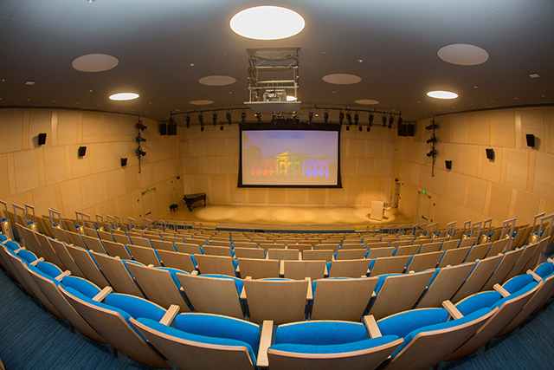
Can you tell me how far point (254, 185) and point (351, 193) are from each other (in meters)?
6.34

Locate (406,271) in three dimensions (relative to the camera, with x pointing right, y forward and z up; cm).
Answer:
(187, 363, -125)

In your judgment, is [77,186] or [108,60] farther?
[77,186]

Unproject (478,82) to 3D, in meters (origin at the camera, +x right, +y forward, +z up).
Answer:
(4.77, 5.95, 2.42)

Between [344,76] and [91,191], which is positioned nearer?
[344,76]

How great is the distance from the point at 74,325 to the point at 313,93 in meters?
8.14

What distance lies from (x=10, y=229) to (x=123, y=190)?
6.59 meters

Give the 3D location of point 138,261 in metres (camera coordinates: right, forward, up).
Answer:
(-2.14, 3.87, -1.17)

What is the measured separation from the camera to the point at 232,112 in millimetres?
13508

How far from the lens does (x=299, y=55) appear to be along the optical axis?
5027 millimetres

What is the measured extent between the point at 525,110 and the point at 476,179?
2924mm

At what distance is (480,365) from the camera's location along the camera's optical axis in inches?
72.9

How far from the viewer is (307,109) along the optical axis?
1270 centimetres

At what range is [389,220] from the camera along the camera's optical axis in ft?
46.8

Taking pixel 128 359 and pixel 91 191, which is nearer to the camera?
pixel 128 359

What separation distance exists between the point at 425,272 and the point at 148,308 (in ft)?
7.82

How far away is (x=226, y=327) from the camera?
5.33 feet

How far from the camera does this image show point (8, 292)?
301 centimetres

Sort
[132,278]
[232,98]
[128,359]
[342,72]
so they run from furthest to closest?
[232,98]
[342,72]
[132,278]
[128,359]

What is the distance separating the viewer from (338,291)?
211cm

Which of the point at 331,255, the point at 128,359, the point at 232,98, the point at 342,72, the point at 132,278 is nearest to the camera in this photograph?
the point at 128,359

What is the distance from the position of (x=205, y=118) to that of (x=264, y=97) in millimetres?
9773

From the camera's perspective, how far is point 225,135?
16.3m
